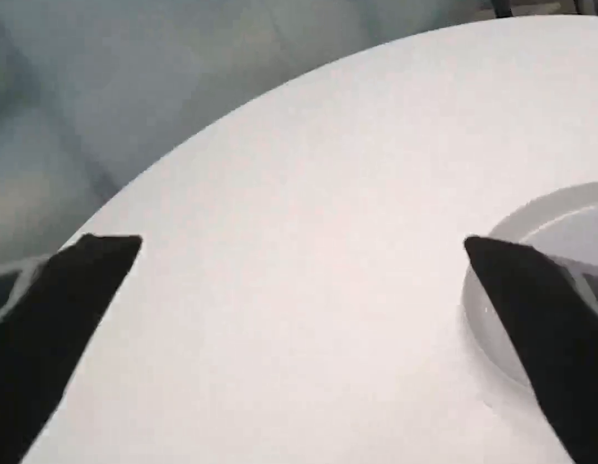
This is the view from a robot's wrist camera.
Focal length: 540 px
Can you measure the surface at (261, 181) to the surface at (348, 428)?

36.9 cm

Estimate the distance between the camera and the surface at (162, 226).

71.2 cm

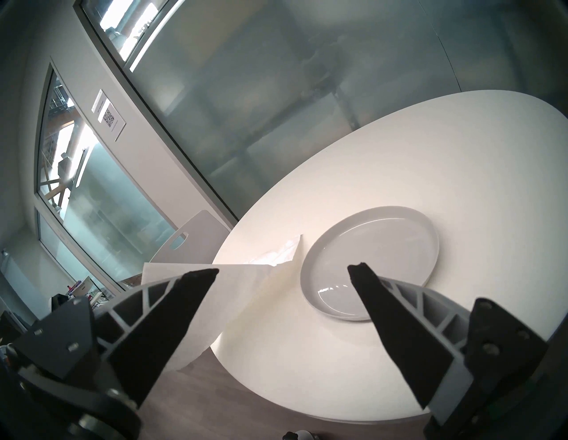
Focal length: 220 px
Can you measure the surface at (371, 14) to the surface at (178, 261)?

132.0 cm

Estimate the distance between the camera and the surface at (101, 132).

127.2 cm

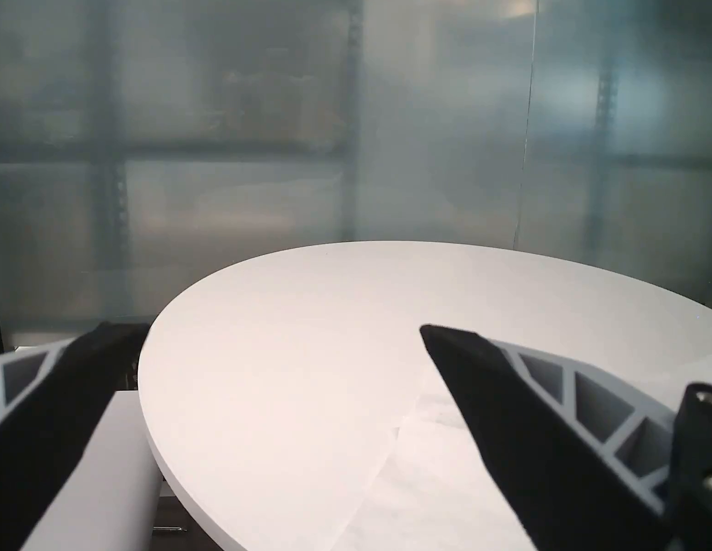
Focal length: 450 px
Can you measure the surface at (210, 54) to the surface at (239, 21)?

10.0 cm

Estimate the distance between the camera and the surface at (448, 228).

120.4 cm

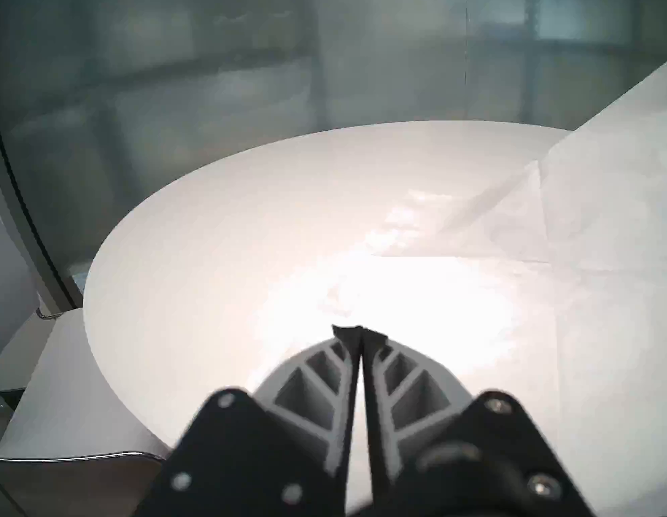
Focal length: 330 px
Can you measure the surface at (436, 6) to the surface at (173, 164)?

86.9 cm

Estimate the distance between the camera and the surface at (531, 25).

88.4 cm

